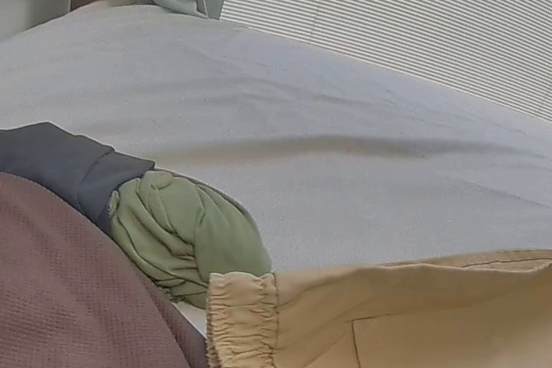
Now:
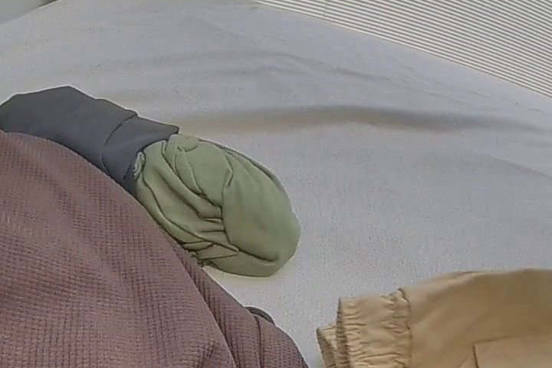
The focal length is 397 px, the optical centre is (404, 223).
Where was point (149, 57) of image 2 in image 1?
[130, 85]
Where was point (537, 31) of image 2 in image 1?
[518, 50]
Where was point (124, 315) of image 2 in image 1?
[98, 355]
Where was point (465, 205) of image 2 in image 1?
[439, 234]
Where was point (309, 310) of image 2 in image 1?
hidden
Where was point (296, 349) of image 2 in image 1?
out of view
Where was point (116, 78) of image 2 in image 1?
[96, 108]
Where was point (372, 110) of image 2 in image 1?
[348, 137]
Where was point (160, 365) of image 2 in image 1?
out of view
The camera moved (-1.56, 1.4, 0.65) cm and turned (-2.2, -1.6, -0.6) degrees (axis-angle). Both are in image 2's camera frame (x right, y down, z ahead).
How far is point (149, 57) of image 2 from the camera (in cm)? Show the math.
Same point in image 1: (130, 85)
Lens distortion: too large to triangulate
Depth ≈ 45.2 cm
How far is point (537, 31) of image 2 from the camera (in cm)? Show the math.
Same point in image 1: (518, 50)
Lens distortion: too large to triangulate
Depth ≈ 122.8 cm
